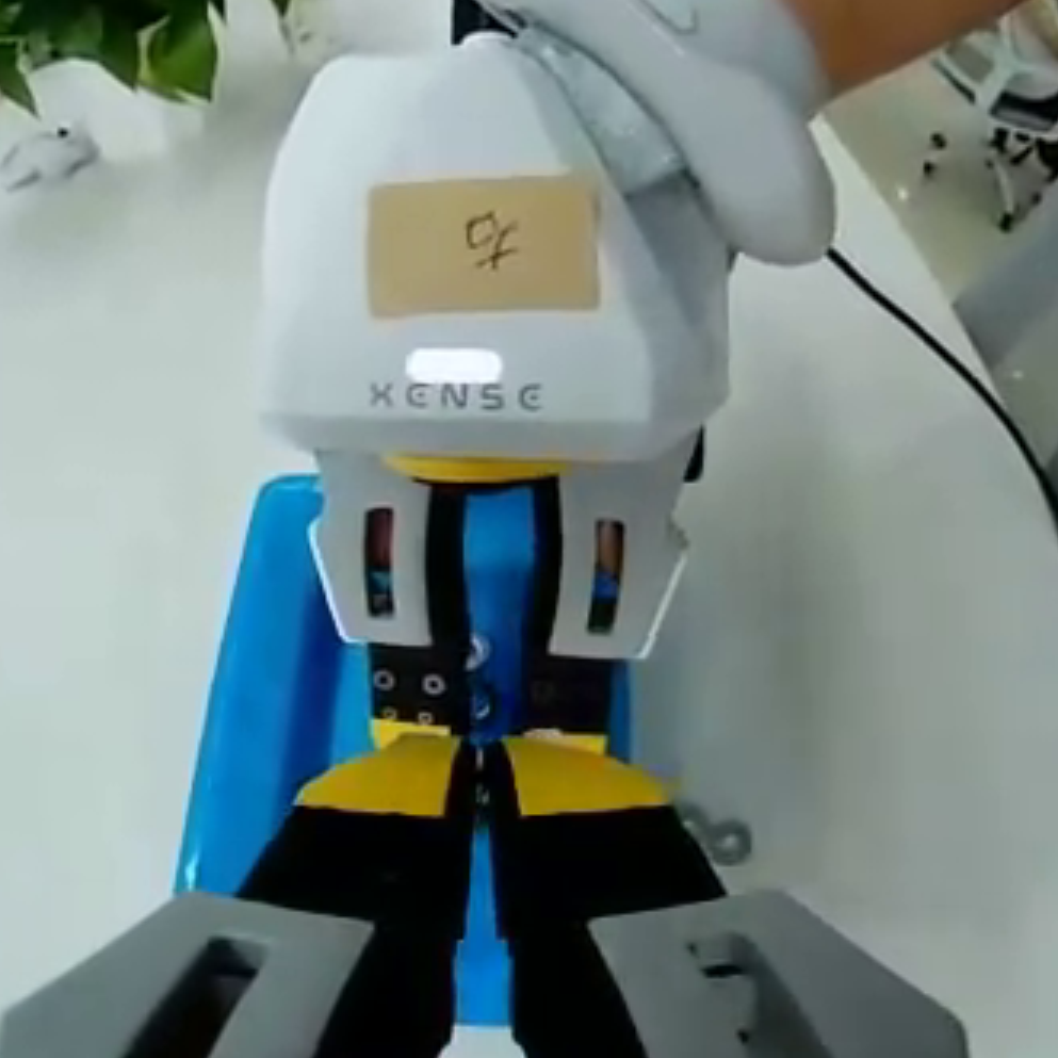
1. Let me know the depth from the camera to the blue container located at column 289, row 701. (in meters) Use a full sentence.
Looking through the camera, the blue container located at column 289, row 701 is about 0.216 meters away.
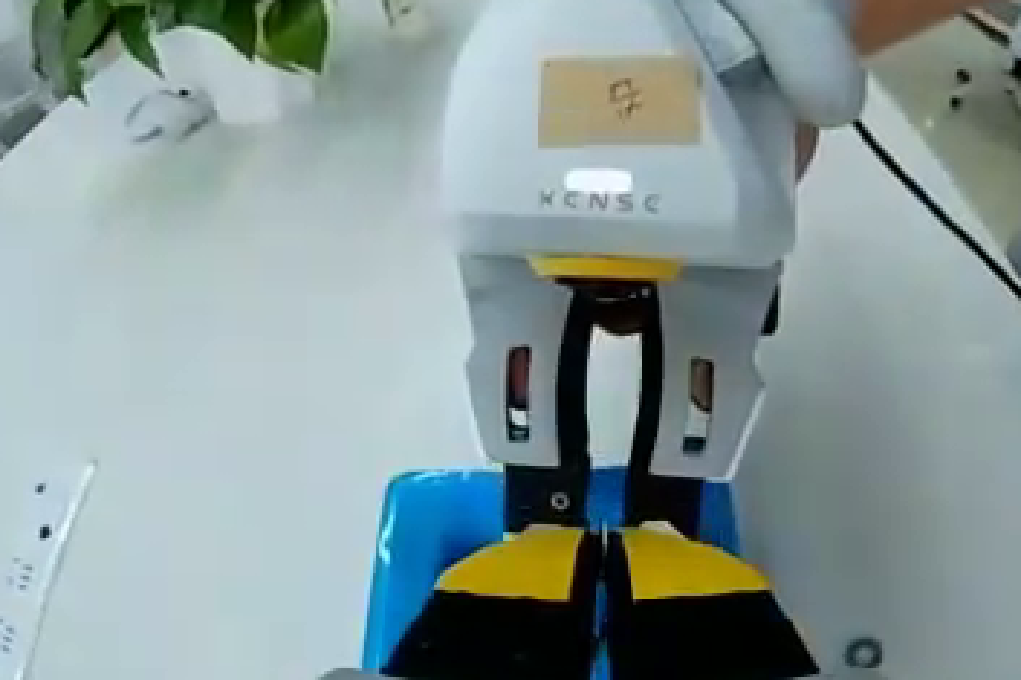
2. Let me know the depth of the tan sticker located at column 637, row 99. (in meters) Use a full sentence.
Looking through the camera, the tan sticker located at column 637, row 99 is about 0.094 meters away.
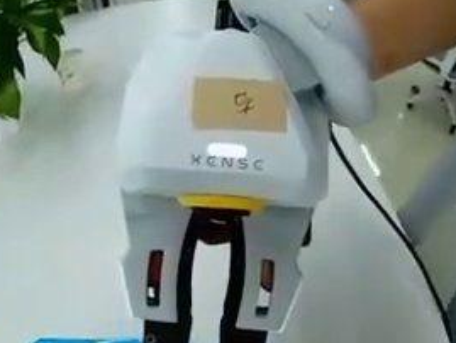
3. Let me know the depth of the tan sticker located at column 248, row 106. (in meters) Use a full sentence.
Looking through the camera, the tan sticker located at column 248, row 106 is about 0.092 meters away.
